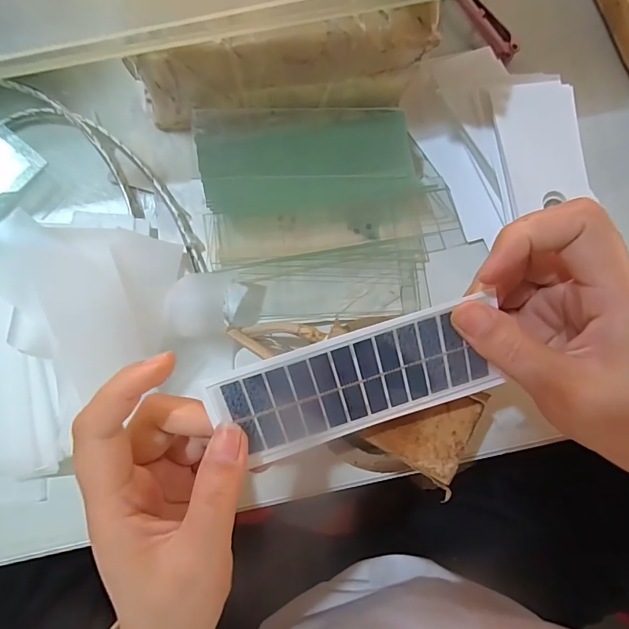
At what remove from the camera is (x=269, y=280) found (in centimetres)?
27.7

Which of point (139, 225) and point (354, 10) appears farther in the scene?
point (139, 225)

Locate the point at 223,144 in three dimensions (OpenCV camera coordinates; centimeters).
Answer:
(-5.8, -10.8, 25.7)

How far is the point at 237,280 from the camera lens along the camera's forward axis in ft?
0.91

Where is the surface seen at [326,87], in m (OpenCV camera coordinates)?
(0.008, -0.148, 0.265)

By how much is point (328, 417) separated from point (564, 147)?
23.8 cm

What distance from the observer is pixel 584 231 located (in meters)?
0.16

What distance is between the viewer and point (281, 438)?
19.5 centimetres

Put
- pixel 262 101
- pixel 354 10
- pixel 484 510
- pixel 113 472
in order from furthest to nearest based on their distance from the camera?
1. pixel 484 510
2. pixel 262 101
3. pixel 354 10
4. pixel 113 472

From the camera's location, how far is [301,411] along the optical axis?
0.633ft

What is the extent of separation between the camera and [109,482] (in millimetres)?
172

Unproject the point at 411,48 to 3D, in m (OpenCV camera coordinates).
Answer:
(0.057, -0.156, 0.238)

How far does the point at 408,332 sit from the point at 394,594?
253 mm

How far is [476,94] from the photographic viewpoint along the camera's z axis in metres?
0.28

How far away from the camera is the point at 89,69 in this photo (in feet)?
0.96

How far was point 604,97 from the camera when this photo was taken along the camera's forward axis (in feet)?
1.10

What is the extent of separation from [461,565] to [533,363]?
0.38 meters

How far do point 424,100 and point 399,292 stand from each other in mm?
146

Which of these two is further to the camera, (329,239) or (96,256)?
(329,239)

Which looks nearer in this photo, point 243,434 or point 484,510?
point 243,434

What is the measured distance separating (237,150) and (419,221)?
13.5 centimetres

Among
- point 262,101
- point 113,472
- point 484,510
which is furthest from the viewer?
point 484,510

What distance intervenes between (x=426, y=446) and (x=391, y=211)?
6.28 inches
